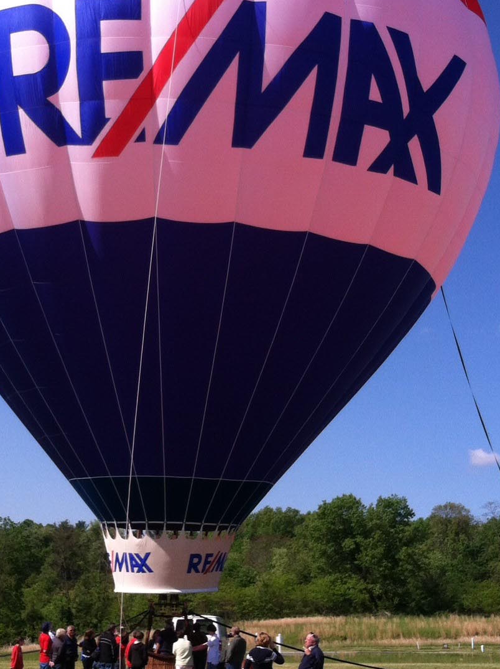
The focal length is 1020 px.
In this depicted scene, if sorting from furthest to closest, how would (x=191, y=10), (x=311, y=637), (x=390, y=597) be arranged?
(x=390, y=597), (x=191, y=10), (x=311, y=637)

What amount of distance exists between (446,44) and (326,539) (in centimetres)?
5441

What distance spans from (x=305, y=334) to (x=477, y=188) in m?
5.22

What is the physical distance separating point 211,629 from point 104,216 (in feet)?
25.9

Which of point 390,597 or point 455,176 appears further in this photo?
point 390,597

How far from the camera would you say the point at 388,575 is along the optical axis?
6725 cm

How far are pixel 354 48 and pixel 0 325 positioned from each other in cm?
754

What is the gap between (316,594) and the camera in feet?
210

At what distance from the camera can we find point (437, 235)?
61.2ft

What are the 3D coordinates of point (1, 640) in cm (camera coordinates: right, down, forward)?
(-1118, 1376, 4558)

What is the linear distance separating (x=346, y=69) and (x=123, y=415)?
6.62 meters

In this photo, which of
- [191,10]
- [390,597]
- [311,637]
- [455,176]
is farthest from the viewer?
[390,597]

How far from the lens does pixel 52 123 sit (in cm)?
1570

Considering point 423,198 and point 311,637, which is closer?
point 311,637

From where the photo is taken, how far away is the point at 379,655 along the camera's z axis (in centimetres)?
2889

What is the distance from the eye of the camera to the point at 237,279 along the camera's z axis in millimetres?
16311

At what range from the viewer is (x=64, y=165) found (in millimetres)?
15861

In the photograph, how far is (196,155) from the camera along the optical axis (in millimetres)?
15665

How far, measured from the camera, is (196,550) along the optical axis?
1691cm

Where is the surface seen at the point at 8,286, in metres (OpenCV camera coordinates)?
(-4.08, -0.82, 16.92)

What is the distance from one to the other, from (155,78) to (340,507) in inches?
2223

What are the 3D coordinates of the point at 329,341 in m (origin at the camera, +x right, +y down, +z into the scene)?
(1.34, 0.11, 17.33)

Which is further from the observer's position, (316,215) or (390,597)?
(390,597)
